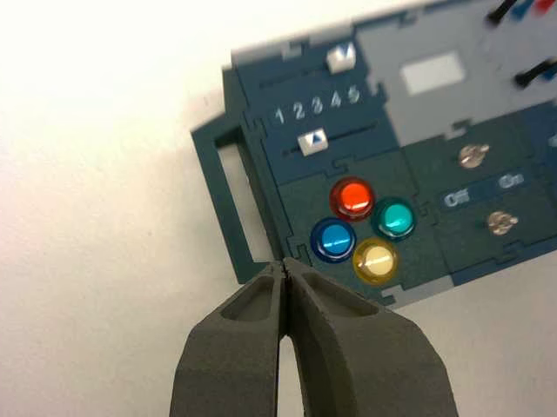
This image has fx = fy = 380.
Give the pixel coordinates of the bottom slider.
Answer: [314, 142]
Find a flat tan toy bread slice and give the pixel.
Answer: not visible
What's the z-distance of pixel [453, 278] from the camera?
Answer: about 27.6 centimetres
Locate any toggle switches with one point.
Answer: [472, 155]
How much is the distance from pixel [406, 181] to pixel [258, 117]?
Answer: about 11.9 centimetres
